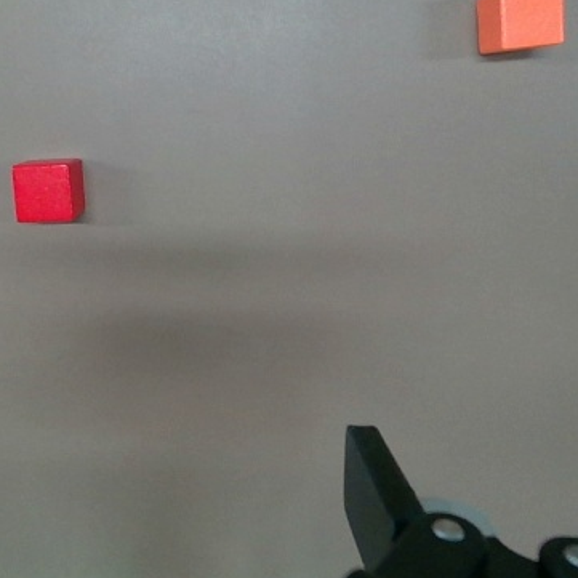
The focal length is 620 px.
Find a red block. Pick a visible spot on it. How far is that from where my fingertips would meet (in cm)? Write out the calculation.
Where the fingertips would meet: at (164, 440), depth: about 16.4 cm
Red block: at (47, 186), depth: about 52.3 cm
Ahead = object depth - fingertip depth = 52.3 - 16.4 = 35.9 cm
Right of the fingertips: about -12.1 cm
Down from the fingertips: about -7.8 cm
Distance = sqrt(ahead^2 + right^2 + down^2) = sqrt(35.9^2 + (-12.1)^2 + (-7.8)^2) = 38.7 cm
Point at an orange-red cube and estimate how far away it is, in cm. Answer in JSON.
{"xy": [521, 18], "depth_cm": 49.4}
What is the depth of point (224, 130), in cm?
55.6
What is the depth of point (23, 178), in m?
0.523
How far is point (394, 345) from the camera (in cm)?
58.5
